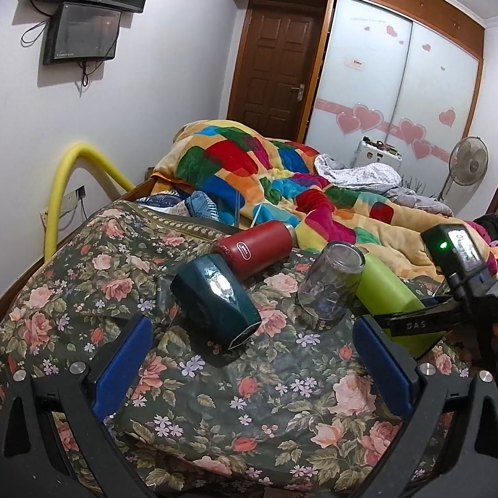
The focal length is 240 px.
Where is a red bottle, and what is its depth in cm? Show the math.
Position in the image: (257, 248)
Opposite edges: (248, 229), (268, 266)
Size in the image = √((268 − 248)² + (266 − 229)²) = 42 px
Real size ≈ 5.7 cm
Distance from the camera = focal length × real size / size in the image = 240 × 5.7 / 42 = 32.6 cm
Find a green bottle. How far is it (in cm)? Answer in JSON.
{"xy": [381, 292], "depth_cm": 28.1}
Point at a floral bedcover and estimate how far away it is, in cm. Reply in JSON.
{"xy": [283, 420], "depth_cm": 19.3}
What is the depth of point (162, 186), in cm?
77.8
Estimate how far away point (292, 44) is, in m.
1.931
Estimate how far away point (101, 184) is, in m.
1.210
